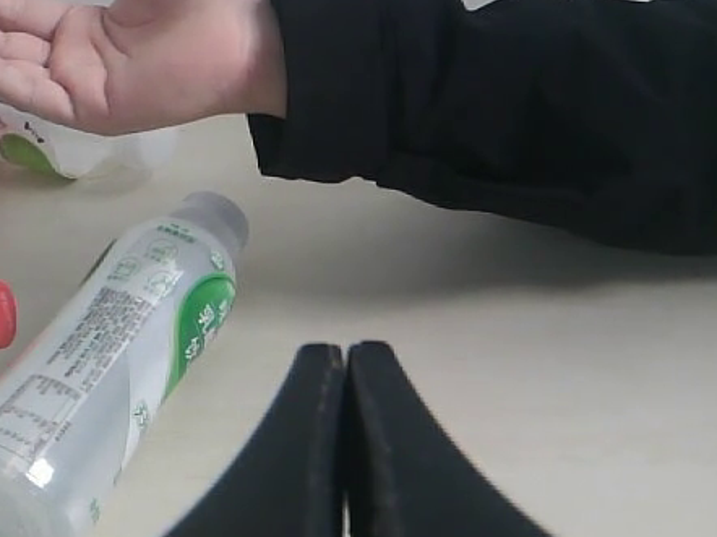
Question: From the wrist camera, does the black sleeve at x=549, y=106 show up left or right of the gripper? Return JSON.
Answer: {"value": "right"}

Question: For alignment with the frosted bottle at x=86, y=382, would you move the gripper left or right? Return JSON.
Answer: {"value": "left"}

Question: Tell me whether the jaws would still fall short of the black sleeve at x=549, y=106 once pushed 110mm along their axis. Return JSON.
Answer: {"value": true}

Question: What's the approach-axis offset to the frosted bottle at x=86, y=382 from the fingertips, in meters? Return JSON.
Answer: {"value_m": 0.138}

